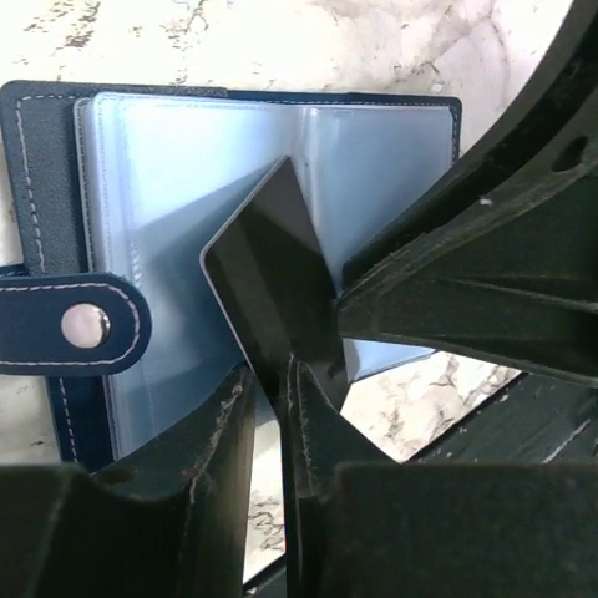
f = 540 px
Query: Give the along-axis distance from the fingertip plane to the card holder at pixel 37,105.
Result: 3.1 cm from the fingertips.
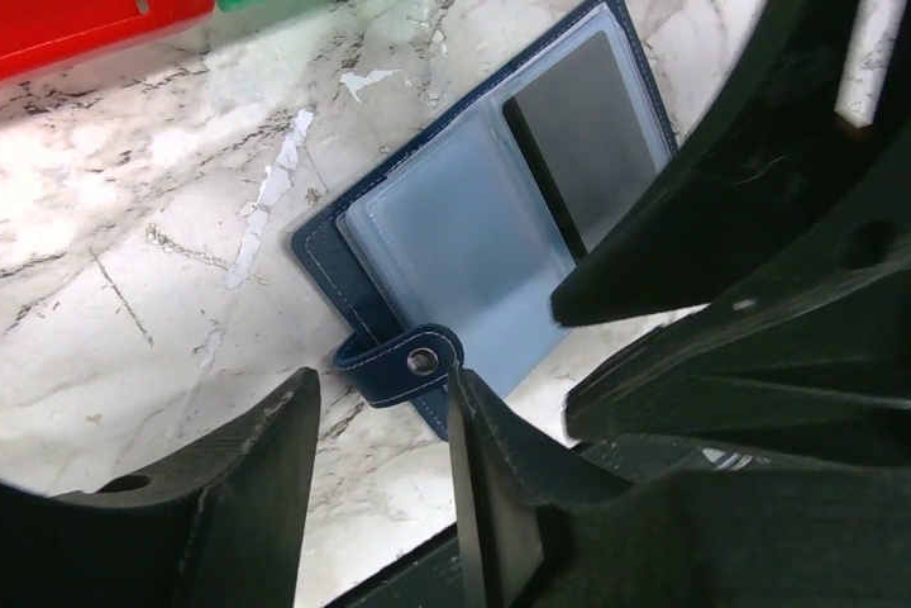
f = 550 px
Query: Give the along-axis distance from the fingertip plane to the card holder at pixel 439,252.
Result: 5.3 cm from the fingertips.
